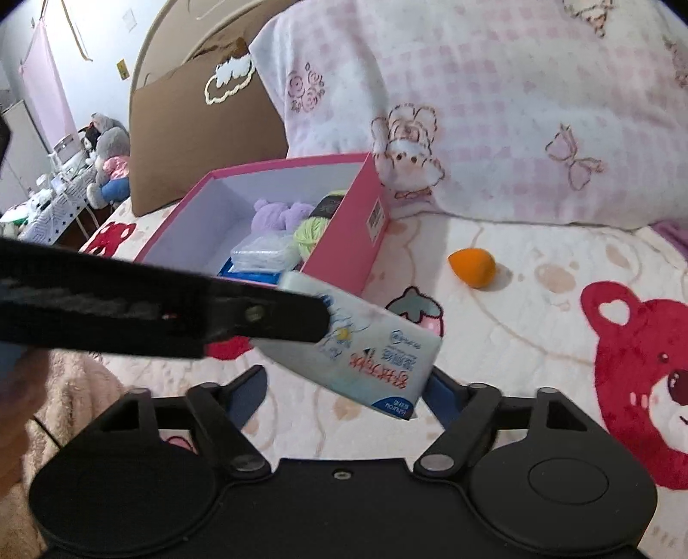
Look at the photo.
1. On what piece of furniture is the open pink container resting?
A bed
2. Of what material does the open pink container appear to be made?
Cardboard
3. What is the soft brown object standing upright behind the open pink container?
Pillow
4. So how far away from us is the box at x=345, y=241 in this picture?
About 30.4cm
